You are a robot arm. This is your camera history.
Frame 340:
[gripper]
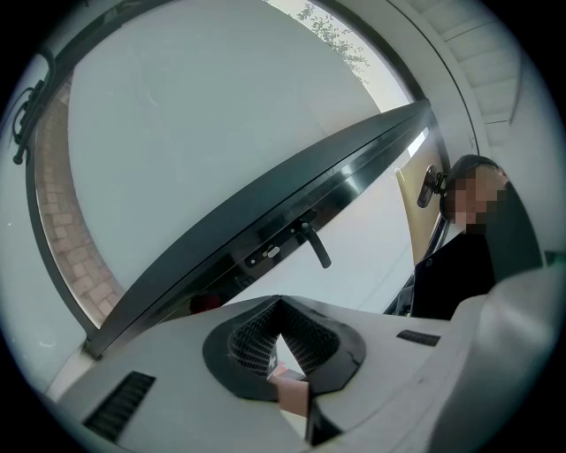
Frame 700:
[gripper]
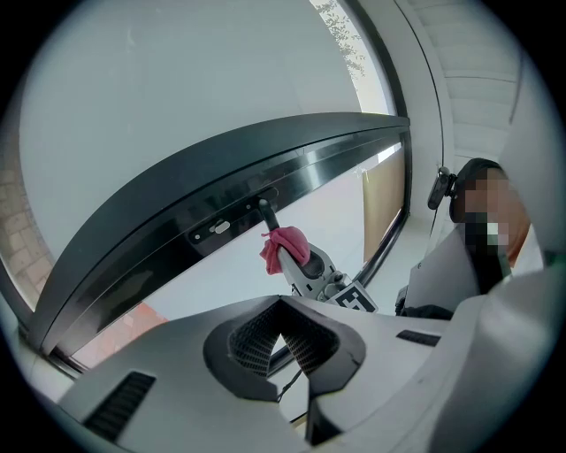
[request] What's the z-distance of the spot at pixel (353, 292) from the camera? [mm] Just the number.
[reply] 194
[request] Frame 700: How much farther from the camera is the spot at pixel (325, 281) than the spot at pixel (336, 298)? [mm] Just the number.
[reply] 44
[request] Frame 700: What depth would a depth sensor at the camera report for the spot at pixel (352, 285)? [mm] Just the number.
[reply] 204
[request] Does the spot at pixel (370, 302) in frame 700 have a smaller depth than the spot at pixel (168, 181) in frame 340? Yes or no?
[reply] Yes.
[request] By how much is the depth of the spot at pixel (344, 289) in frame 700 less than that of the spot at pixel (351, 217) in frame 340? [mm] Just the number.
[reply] 210
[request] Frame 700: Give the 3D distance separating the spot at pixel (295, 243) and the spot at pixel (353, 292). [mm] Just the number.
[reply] 133
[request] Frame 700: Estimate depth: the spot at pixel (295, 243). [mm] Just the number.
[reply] 249
